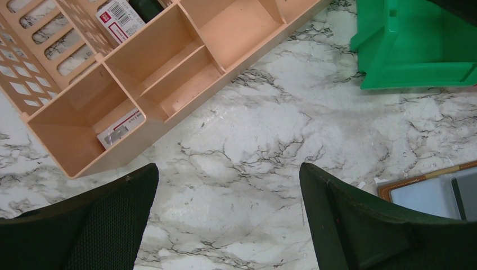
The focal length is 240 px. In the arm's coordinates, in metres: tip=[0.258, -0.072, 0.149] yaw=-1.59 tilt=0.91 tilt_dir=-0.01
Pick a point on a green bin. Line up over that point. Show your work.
Green bin: pixel (414, 41)
Going straight down, the gripper lands at: (234, 157)
Gap right in the image ≈ 0.212 m
Gap up in the image ≈ 0.137 m
Image right, in the arm's axes = (cos(yaw), sin(yaw)) = (cos(-1.59), sin(-1.59)) = (-0.019, -1.000)
Image up, in the arm's axes = (-sin(yaw), cos(yaw)) = (1.000, -0.019)
Move = gap right * image right + gap up * image up = 0.212 * (-0.019, -1.000) + 0.137 * (1.000, -0.019) = (0.133, -0.215) m
Target = tip + move = (0.258, -0.072) + (0.133, -0.215) = (0.391, -0.287) m
Distance to move = sqrt(0.133^2 + (-0.215)^2) = 0.253 m
Lined up to begin with (within 0.02 m)? 0.253 >= 0.02, so no
